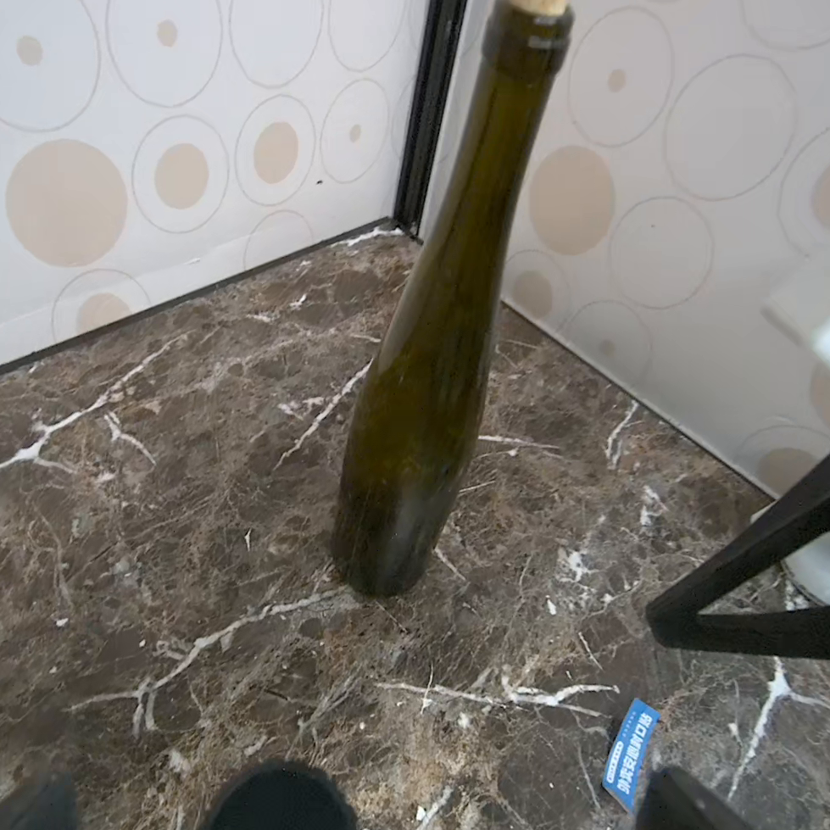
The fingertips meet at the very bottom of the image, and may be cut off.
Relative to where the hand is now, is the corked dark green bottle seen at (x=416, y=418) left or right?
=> The answer is right.
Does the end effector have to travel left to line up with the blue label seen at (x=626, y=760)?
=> no
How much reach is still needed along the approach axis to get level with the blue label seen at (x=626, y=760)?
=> That'd be 19.1 centimeters.
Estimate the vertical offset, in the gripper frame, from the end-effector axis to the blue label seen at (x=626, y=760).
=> It's 23.5 centimeters down in the gripper's frame.
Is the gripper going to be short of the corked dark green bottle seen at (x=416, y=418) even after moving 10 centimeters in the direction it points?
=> yes
